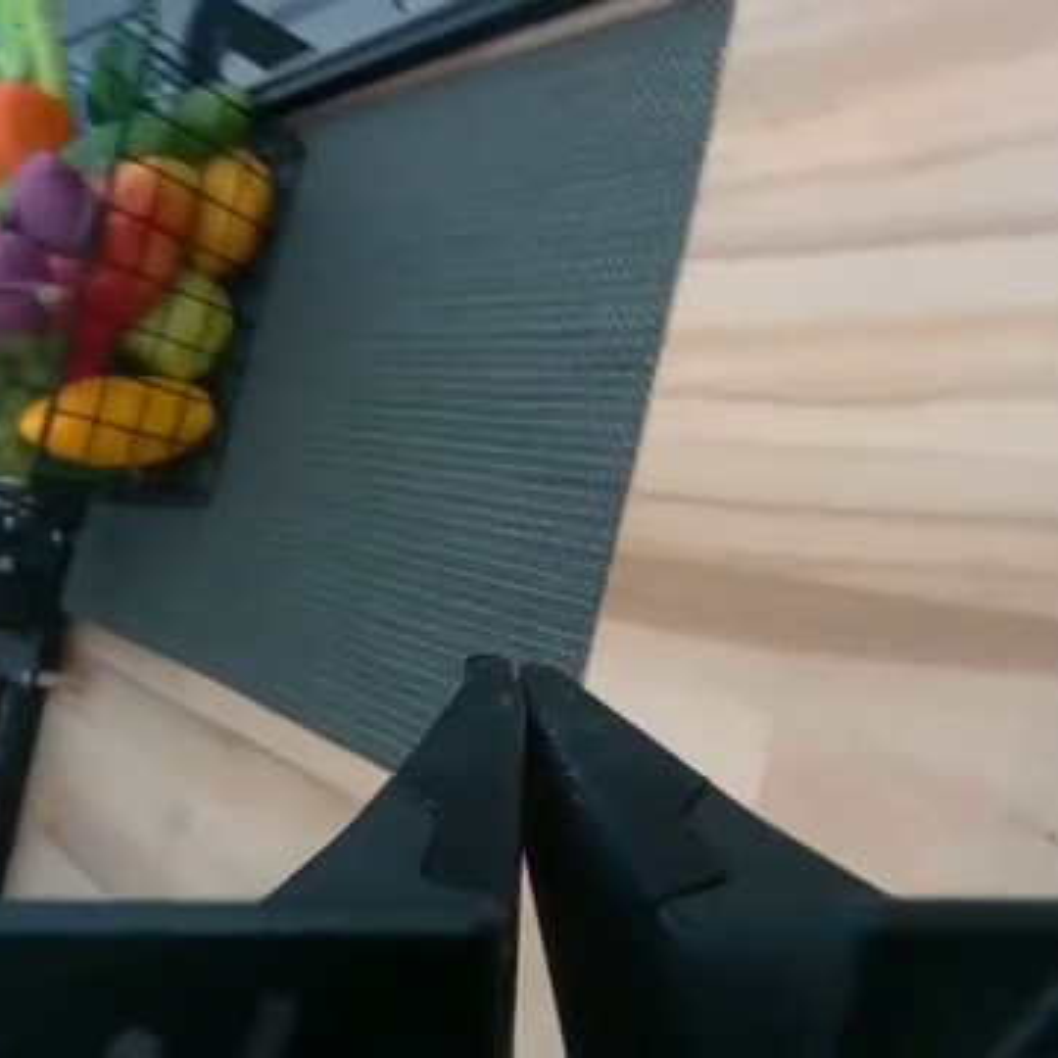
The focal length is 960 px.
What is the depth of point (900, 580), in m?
0.302
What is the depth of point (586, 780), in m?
0.076
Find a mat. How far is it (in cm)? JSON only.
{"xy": [439, 471], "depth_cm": 46.5}
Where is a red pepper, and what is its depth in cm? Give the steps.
Location: (101, 307)
Edge pixels: (59, 321), (144, 311)
Apparent size = sqrt((144 - 59)^2 + (321 - 311)^2) = 86 px
Actual size: about 5.0 cm
Depth = focal length * actual size / apparent size = 960 * 5.0 / 86 = 55.8 cm
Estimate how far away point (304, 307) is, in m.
0.579
